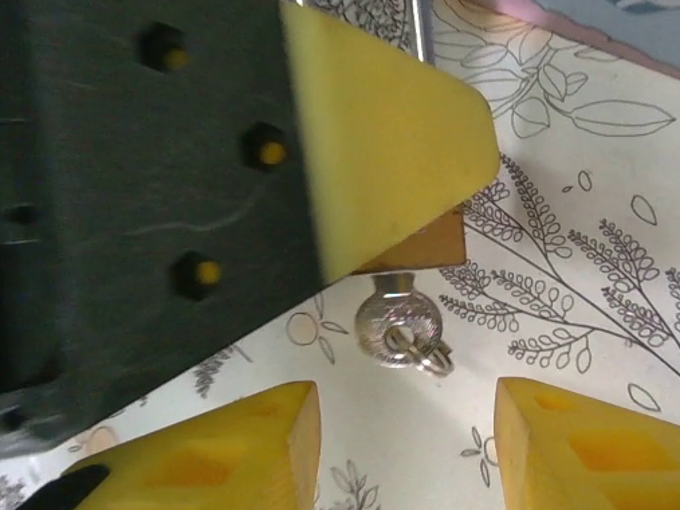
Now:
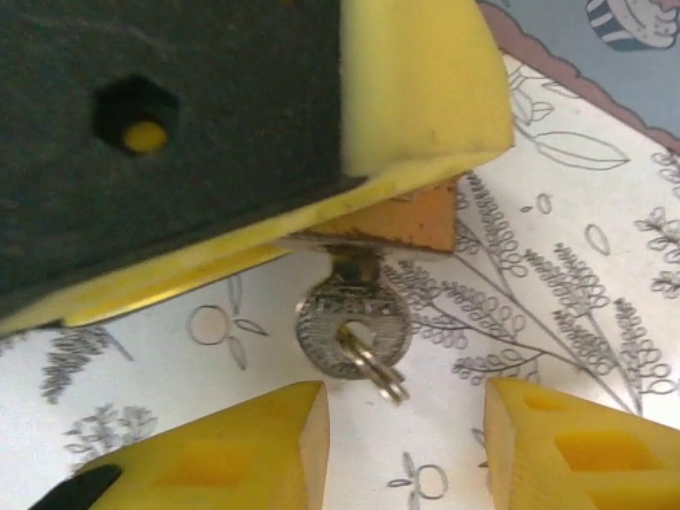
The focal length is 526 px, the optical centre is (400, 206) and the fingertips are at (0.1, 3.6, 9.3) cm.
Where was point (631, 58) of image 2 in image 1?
[651, 19]
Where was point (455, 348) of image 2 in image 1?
[509, 331]
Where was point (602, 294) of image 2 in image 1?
[652, 266]
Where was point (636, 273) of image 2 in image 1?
out of view
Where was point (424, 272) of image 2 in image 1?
[473, 264]
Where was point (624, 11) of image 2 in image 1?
out of view
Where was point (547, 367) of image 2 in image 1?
[599, 342]
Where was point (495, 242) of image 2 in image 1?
[538, 226]
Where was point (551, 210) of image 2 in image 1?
[592, 186]
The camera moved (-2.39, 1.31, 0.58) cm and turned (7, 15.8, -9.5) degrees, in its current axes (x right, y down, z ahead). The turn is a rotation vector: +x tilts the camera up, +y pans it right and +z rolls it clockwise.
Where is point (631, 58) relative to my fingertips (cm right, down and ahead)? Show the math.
Same point in image 1: (651, 19)
Lens distortion: small
Without the rotation = (651, 19) rotated by (-7, -15.8, 9.5) degrees = (504, 129)
Disparity in x = 504 − 631 = -127 px
Pixels from centre = 504 − 400 = 104 px
Depth = (focal length × move right − pixels from centre × move ahead) / disparity = (526 × (-2.39) − 104 × 0.58) / (-127) = (-1257.14 − 60.32) / (-127) = -1317.46 / (-127) = 10.4 cm
Right of the camera = (x − centre x) × depth / focal length = (631 − 400) × 10.4 / 526 = 4.6 cm
Down from the camera = (y − centre y) × depth / focal length = (58 − 206) × 10.4 / 526 = -2.9 cm
From the fingertips = (right, down, depth) − fingertips = (4.6, -2.9, 10.4) − (0.1, 3.6, 9.3) = (4.5, -6.5, 1.1) cm
If I closed now, would that point be between the fingertips? no
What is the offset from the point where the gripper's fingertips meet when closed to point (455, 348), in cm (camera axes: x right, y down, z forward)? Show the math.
Same point in image 1: (509, 331)
Lens distortion: small
Without the rotation = (509, 331) rotated by (-7, -15.8, 9.5) degrees = (336, 404)
Disparity in x = 336 − 455 = -119 px
Pixels from centre = 336 − 400 = -64 px
Depth = (focal length × move right − pixels from centre × move ahead) / disparity = (526 × (-2.39) − (-64) × 0.58) / (-119) = (-1257.14 − (-37.12)) / (-119) = -1220.02 / (-119) = 10.3 cm
Right of the camera = (x − centre x) × depth / focal length = (455 − 400) × 10.3 / 526 = 1.1 cm
Down from the camera = (y − centre y) × depth / focal length = (348 − 206) × 10.3 / 526 = 2.8 cm
From the fingertips = (right, down, depth) − fingertips = (1.1, 2.8, 10.3) − (0.1, 3.6, 9.3) = (1.0, -0.8, 1.0) cm
If I closed now, would that point be between the fingertips? maybe
